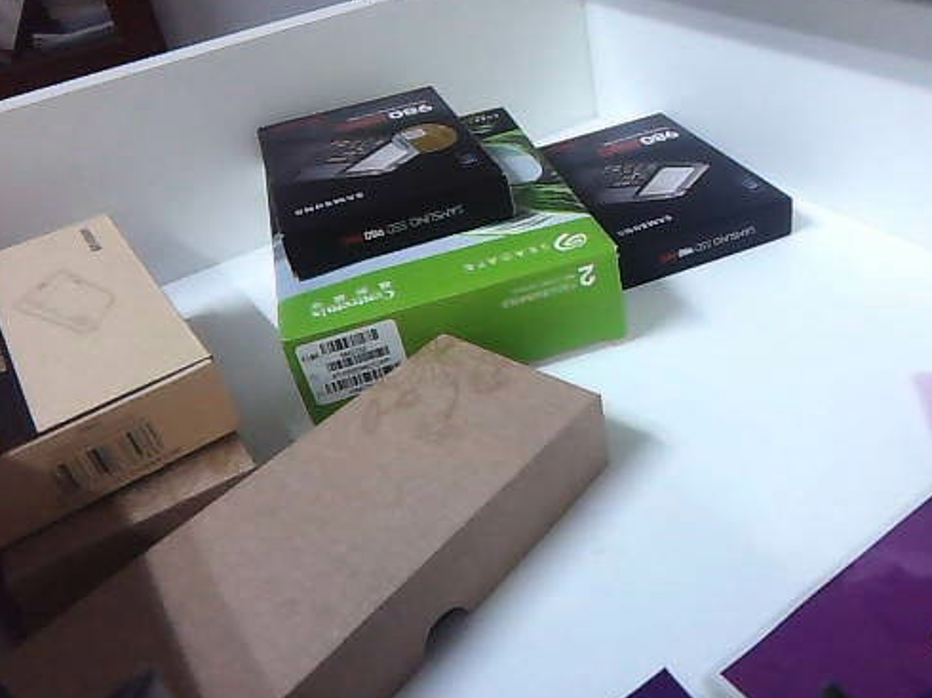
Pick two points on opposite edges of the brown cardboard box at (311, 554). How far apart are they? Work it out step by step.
True size ≈ 8.7 cm
Edge pixels: (252, 474), (405, 681)
Size in the image = √((405 − 252)² + (681 − 474)²) = 257 px
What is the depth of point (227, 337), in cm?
43.0
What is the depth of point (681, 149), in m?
0.49
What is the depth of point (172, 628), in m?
0.25
